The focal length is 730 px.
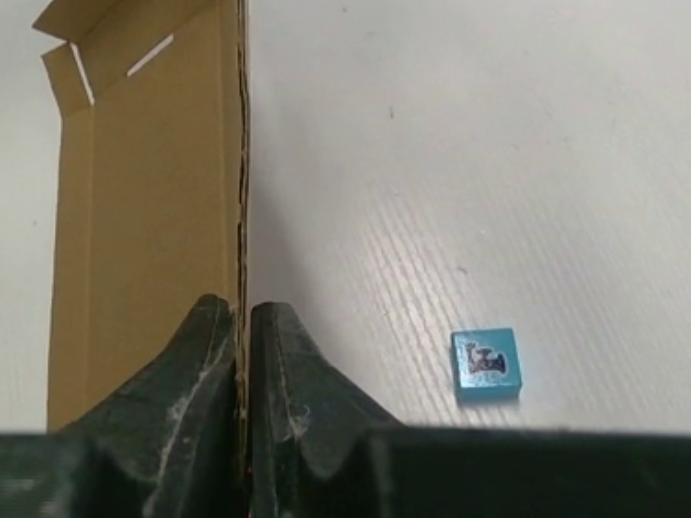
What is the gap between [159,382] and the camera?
0.314ft

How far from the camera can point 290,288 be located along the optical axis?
15.55 inches

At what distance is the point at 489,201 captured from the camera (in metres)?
0.40

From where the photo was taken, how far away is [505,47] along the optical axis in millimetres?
444

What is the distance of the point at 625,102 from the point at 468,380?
0.19 m

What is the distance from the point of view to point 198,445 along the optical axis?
0.07 m

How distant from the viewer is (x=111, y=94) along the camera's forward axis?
1.236ft

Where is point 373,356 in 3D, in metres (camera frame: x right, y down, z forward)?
(0.013, 0.049, 0.374)

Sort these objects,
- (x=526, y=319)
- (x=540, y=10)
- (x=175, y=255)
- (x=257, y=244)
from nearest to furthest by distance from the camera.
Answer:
(x=175, y=255) → (x=526, y=319) → (x=257, y=244) → (x=540, y=10)

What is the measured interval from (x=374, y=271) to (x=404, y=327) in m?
0.04

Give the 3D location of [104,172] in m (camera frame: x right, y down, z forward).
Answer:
(-0.129, -0.046, 0.373)

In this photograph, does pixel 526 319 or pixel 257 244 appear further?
pixel 257 244

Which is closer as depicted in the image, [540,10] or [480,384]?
[480,384]

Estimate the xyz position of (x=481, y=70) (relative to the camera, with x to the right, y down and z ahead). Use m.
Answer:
(0.080, -0.112, 0.439)

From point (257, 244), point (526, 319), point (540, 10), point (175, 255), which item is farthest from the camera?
point (540, 10)

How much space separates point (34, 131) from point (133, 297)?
195mm

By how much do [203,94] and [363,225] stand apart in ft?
0.41

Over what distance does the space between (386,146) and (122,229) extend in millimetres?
161

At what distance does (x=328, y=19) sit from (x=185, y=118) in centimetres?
18.0

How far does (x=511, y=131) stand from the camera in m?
0.42

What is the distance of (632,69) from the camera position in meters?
0.43

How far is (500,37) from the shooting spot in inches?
17.63

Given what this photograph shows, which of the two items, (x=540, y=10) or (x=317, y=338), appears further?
(x=540, y=10)
